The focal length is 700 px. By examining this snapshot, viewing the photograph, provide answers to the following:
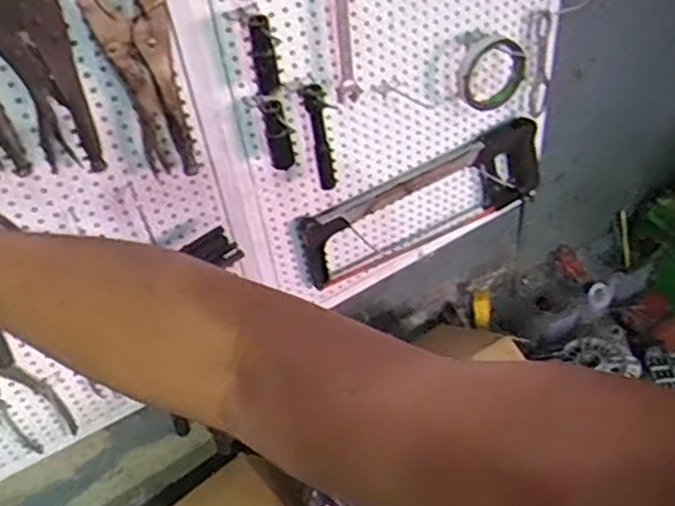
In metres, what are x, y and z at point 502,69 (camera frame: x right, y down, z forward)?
(0.222, -0.248, 0.945)

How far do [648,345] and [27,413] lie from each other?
1085mm

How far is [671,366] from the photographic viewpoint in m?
1.22

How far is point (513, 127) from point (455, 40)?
0.21 metres

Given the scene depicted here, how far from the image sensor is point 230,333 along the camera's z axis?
39.8cm

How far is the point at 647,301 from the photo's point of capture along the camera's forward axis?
4.455 ft

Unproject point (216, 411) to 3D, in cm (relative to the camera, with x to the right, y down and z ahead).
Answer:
(-7.2, 9.4, 41.7)

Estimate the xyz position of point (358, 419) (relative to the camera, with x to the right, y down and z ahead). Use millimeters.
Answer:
(10, 78, 326)

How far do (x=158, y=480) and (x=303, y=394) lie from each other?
904mm

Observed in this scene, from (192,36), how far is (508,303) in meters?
0.88

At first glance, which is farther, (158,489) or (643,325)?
(643,325)

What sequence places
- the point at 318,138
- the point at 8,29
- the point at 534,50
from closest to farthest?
the point at 8,29
the point at 318,138
the point at 534,50

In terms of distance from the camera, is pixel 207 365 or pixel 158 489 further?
pixel 158 489

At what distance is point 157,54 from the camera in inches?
25.33

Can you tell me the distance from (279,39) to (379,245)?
0.39 metres

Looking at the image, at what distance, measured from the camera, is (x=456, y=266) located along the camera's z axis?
1.28m

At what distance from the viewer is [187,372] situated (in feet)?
1.34

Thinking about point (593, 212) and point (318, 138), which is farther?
point (593, 212)

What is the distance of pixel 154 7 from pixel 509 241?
84.3cm

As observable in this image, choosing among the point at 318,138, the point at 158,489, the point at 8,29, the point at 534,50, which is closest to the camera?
the point at 8,29

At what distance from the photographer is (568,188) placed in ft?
4.05

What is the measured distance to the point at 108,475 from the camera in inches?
42.70

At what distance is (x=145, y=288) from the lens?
414mm
